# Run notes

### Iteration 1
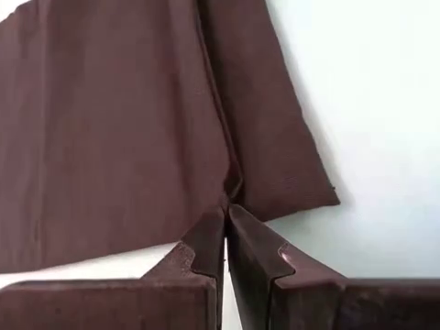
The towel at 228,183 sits 0.13m from the camera.
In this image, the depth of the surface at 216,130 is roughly 0.14m.

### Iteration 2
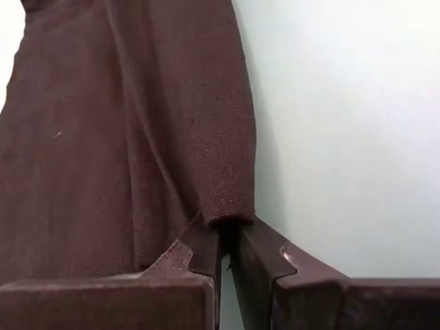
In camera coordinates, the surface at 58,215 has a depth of 0.14m.
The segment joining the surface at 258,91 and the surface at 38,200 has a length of 0.12m.
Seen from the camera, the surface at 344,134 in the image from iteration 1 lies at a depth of 0.13m.
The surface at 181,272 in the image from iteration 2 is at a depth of 0.06m.
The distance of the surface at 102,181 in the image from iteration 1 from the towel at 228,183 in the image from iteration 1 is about 0.08m.
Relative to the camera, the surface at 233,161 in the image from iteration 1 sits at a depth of 0.13m.
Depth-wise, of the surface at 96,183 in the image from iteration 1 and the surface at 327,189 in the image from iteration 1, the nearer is the surface at 327,189 in the image from iteration 1.
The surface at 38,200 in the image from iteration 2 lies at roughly 0.14m from the camera.
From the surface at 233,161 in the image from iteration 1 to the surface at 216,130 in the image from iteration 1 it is 0.02m.
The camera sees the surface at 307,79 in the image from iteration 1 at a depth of 0.14m.
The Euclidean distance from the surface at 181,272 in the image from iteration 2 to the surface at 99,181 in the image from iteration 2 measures 0.10m.
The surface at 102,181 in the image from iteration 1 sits 0.17m from the camera.
